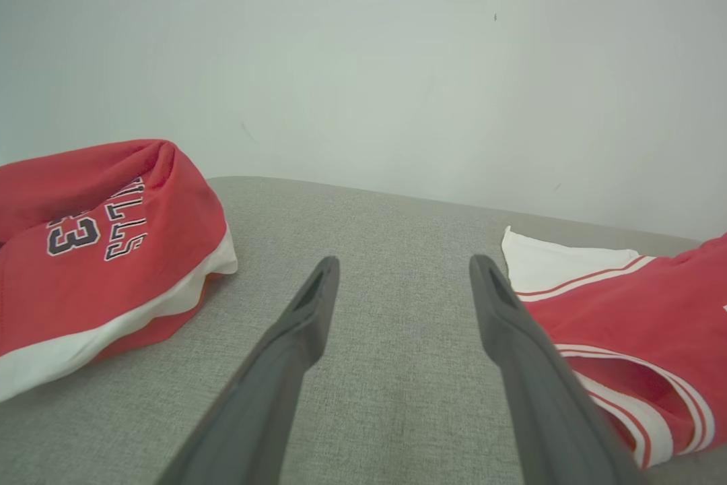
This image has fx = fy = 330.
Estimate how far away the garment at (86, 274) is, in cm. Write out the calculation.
Real size ≈ 13.0 cm
Endpoints: (53, 155), (109, 356)
Size in pixels = √((109 − 53)² + (356 − 155)²) = 209 px
Depth = focal length × real size / size in pixels = 330 × 13.0 / 209 = 20.5 cm
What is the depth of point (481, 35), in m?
0.500
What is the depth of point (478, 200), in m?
0.632
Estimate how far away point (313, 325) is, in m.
0.083
